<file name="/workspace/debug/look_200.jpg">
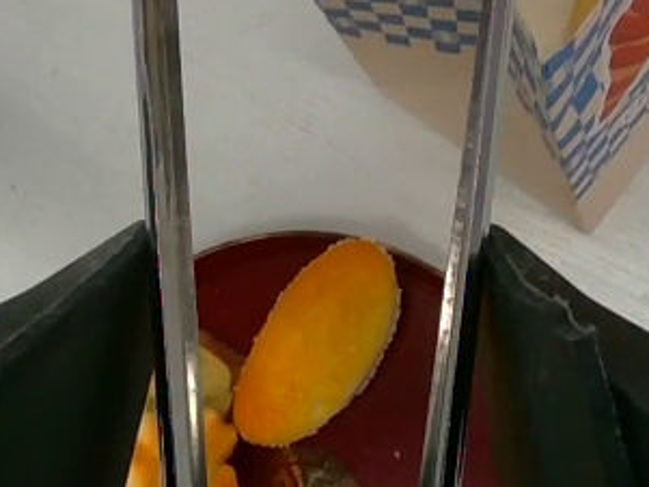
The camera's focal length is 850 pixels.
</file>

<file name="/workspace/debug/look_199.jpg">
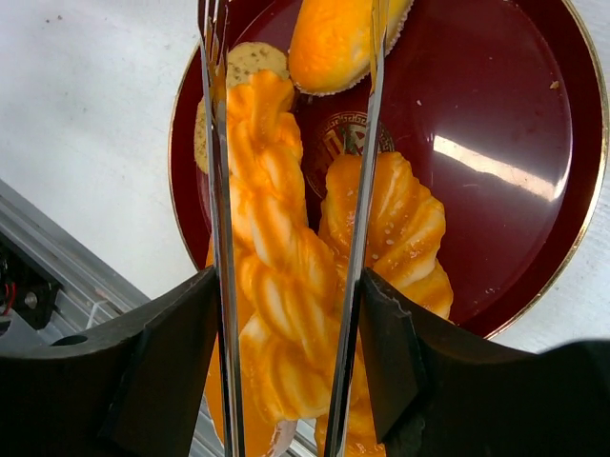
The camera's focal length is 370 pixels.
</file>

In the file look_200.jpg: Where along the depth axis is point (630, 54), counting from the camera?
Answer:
About 272 millimetres.
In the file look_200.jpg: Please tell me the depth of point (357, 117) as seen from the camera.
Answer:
About 494 millimetres.
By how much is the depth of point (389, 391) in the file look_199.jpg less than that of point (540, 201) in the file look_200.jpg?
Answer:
358 millimetres.
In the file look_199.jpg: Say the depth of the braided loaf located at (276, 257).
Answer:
About 215 millimetres.
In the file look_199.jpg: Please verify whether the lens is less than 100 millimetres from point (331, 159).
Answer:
Nope.
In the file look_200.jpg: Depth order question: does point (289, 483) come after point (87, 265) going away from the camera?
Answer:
Yep.
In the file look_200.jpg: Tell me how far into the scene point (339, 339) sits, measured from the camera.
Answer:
About 426 millimetres.
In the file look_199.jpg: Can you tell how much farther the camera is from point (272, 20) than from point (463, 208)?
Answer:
About 44 millimetres.
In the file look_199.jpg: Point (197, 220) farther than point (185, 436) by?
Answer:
About 219 millimetres.
